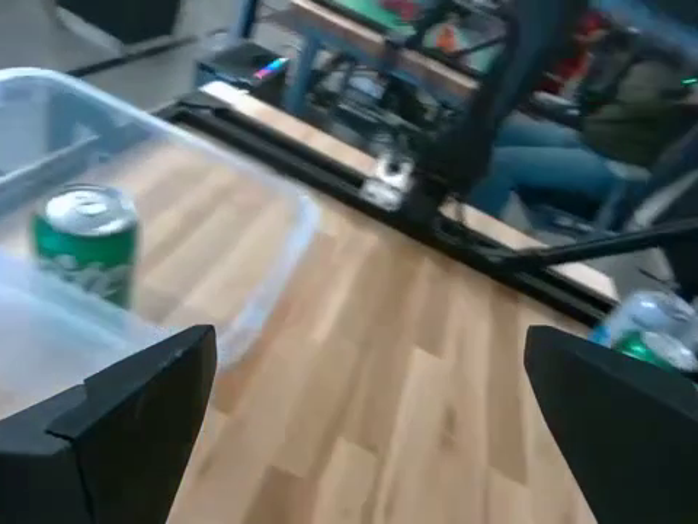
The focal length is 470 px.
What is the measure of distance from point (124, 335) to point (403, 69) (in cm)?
157.3

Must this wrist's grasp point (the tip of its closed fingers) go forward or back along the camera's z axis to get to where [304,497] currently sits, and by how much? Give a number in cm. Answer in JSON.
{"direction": "forward", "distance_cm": 23.0}

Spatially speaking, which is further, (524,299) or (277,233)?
(524,299)

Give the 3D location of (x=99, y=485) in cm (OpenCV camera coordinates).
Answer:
(-3.4, 3.0, 6.2)

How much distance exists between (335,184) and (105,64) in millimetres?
2512

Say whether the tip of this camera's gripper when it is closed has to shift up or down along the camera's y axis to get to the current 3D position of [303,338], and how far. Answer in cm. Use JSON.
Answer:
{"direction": "down", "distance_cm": 5.4}

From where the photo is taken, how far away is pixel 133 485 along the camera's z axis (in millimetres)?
71

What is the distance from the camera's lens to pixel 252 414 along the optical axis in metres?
0.37

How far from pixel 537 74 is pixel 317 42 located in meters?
1.29

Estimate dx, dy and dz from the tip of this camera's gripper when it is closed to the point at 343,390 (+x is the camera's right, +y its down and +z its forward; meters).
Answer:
(-0.012, 0.097, 0.317)

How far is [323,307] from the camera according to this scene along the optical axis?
19.60 inches

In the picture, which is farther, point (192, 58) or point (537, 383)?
point (192, 58)

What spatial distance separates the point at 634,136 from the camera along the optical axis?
5.711 ft

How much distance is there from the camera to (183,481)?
316 millimetres

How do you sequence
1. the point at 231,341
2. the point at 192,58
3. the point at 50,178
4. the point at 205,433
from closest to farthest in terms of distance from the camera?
the point at 231,341
the point at 205,433
the point at 50,178
the point at 192,58

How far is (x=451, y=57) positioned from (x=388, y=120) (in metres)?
1.05

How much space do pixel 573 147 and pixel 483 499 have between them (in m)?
1.81

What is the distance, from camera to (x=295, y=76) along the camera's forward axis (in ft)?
5.75

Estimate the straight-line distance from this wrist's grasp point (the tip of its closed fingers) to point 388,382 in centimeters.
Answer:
36.0

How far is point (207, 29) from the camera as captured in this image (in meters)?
3.46

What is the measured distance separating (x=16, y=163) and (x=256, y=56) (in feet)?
5.70

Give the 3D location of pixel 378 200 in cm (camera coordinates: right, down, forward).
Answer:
(4.2, -8.8, 67.4)

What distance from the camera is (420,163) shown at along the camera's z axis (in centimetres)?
61.9

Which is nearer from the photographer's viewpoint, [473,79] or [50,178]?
[50,178]

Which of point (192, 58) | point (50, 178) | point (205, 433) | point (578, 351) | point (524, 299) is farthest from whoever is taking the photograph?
point (192, 58)

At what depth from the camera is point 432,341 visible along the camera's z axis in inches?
20.61

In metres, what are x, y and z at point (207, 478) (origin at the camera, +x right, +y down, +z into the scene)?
(-0.099, 0.151, 0.324)
